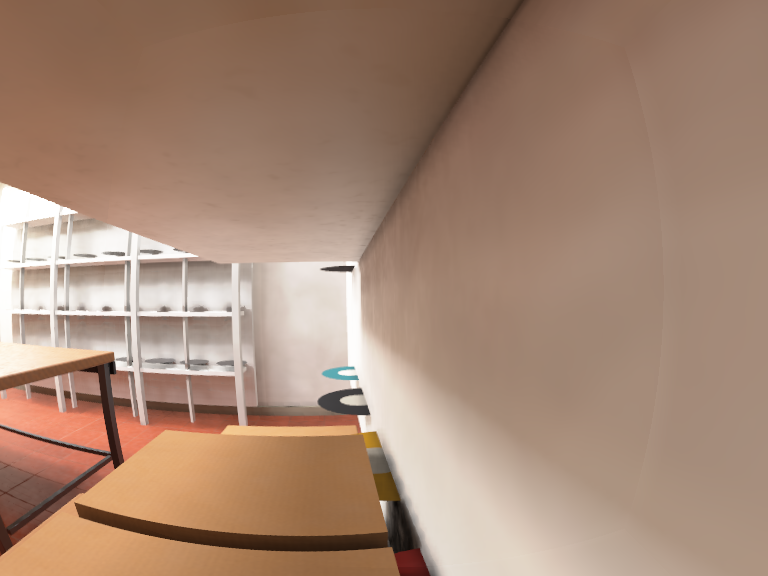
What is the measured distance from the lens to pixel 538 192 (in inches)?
5.62

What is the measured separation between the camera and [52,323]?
2431mm

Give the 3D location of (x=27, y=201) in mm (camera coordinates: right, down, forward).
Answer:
(-3966, -962, 2448)

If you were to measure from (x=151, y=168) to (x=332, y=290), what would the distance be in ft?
10.12

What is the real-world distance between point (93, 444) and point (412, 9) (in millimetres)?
3213

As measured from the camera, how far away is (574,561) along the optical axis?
9.8cm

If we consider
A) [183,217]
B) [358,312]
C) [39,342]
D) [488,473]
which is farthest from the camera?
[39,342]

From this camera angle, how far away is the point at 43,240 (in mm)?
2698

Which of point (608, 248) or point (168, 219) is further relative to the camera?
point (168, 219)

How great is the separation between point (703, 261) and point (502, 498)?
0.538ft

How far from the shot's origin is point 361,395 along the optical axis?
111.8cm

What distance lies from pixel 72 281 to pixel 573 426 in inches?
168.85

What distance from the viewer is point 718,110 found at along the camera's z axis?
0.05 meters

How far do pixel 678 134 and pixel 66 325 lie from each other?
13.342 feet

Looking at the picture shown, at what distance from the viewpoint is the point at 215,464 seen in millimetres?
489

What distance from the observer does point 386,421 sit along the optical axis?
620 millimetres

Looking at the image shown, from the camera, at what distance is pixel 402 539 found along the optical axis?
1.519 feet

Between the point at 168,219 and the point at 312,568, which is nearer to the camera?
the point at 312,568

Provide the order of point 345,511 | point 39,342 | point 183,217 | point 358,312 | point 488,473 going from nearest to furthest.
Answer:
1. point 488,473
2. point 345,511
3. point 183,217
4. point 358,312
5. point 39,342

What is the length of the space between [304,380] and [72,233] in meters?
3.03

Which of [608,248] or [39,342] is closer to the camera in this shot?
[608,248]

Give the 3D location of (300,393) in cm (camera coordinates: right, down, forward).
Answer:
(-81.3, 102.7, 329.8)

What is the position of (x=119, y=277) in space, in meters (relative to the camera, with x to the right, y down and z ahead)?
(-2.624, -0.104, 2.856)
